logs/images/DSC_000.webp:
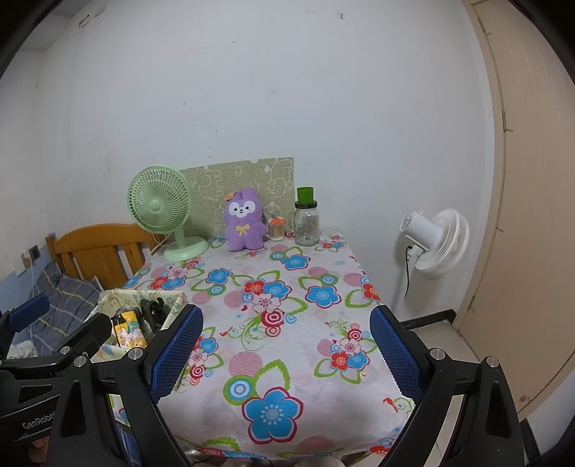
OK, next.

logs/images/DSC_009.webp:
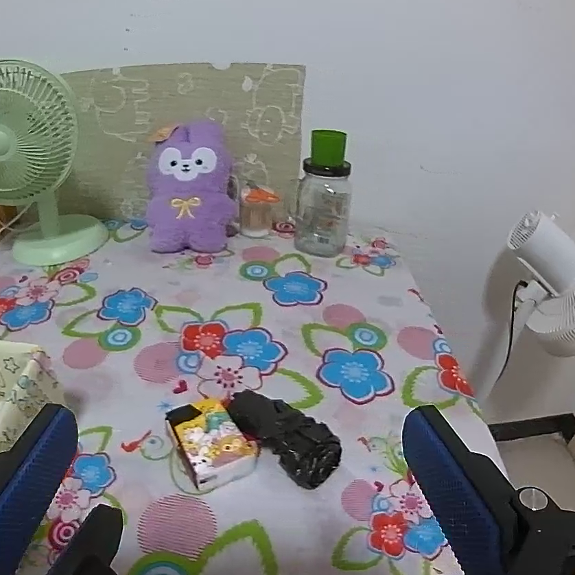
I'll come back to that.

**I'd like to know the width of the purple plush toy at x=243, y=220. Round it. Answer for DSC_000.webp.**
Around 13 centimetres.

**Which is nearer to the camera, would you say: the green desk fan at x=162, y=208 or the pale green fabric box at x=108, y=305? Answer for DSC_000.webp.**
The pale green fabric box.

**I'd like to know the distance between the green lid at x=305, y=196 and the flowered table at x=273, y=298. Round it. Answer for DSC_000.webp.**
Around 34 centimetres.

